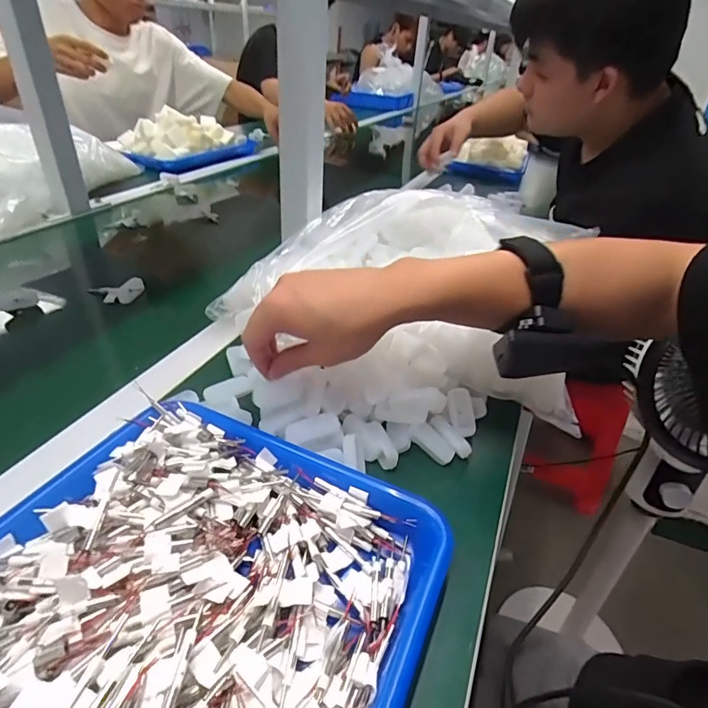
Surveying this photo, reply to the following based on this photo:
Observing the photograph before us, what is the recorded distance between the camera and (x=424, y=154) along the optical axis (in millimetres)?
936

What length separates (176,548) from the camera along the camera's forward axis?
268 mm

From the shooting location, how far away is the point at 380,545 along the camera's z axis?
305mm

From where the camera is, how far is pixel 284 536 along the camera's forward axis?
293 mm

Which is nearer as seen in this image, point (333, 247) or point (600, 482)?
point (333, 247)

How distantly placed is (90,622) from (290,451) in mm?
153

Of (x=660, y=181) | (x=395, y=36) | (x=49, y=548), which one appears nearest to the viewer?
(x=49, y=548)

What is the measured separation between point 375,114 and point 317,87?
146.4cm

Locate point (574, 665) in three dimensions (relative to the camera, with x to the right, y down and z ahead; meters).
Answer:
(0.186, 0.261, 0.388)

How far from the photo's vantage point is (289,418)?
37.9 cm

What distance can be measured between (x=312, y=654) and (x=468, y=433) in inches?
8.28

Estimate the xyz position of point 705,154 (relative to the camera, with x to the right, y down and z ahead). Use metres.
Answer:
(0.544, -0.309, 0.714)

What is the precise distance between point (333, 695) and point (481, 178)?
1.053 meters

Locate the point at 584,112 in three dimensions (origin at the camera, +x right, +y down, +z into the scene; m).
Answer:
(0.359, -0.376, 0.720)

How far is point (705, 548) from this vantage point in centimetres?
108.4

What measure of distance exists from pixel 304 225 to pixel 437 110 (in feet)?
6.229

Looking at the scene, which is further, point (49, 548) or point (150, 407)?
point (150, 407)

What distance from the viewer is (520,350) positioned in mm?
327

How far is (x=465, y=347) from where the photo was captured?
16.37 inches

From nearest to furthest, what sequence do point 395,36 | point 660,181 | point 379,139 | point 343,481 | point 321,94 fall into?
point 343,481, point 321,94, point 660,181, point 379,139, point 395,36

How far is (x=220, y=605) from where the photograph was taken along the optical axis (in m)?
0.248

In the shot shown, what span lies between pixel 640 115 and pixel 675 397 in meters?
0.464

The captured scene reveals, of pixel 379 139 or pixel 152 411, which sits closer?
pixel 152 411
